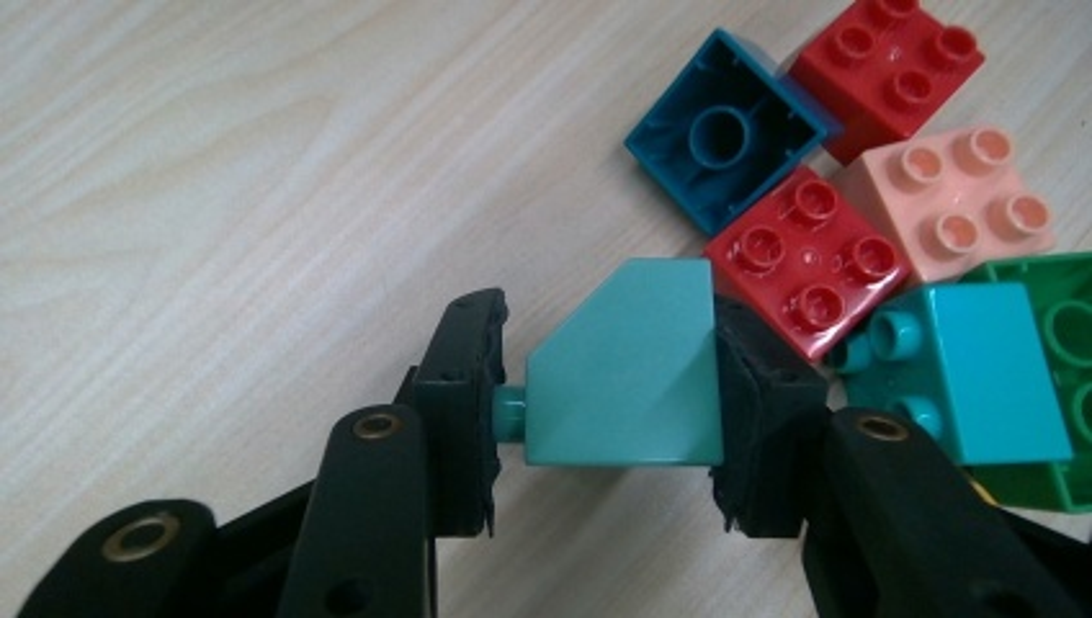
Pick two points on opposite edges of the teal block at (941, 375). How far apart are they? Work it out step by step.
True span ≈ 3.1 cm
Opposite edges: (917, 288), (967, 464)
Span in pixels = √((967 − 917)² + (464 − 288)²) = 183 px
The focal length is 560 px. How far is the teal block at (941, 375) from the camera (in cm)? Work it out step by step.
Distance = focal length × true span / span in pixels = 560 × 3.1 / 183 = 9.5 cm
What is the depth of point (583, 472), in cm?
12.2
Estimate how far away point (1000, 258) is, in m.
0.116
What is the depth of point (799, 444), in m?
0.072
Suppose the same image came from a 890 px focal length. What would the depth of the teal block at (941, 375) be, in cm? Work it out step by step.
Distance = focal length × true span / span in pixels = 890 × 3.1 / 183 = 15.1 cm
